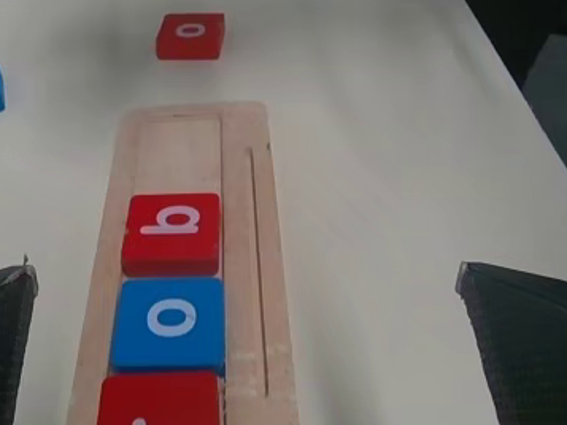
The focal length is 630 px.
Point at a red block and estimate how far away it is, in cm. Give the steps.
Pixel: (172, 230)
Opposite edges: (126, 235), (219, 235)
Apparent size = 219 − 126 = 93 px
Real size ≈ 2.9 cm
Depth = focal length × real size / apparent size = 630 × 2.9 / 93 = 19.6 cm
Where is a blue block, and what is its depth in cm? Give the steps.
Pixel: (169, 325)
Opposite edges: (114, 323), (224, 326)
Apparent size = √((224 − 114)² + (326 − 323)²) = 110 px
Real size ≈ 3.0 cm
Depth = focal length × real size / apparent size = 630 × 3.0 / 110 = 17.2 cm
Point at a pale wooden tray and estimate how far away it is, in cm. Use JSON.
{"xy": [186, 148], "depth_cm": 23.1}
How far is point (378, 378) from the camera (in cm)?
18.1
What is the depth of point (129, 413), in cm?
15.2
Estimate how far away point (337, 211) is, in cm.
23.2
